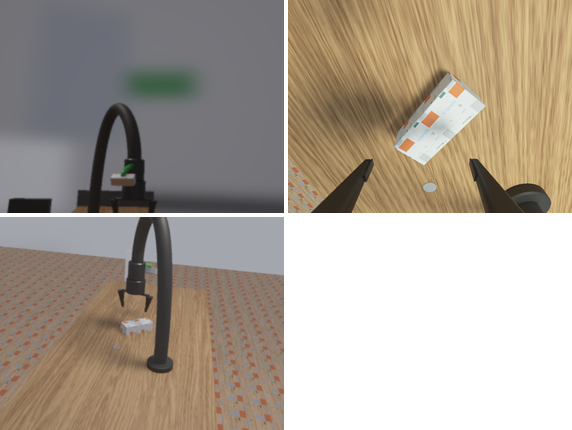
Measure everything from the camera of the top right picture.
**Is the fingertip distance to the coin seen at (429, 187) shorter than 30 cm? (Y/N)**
Y.

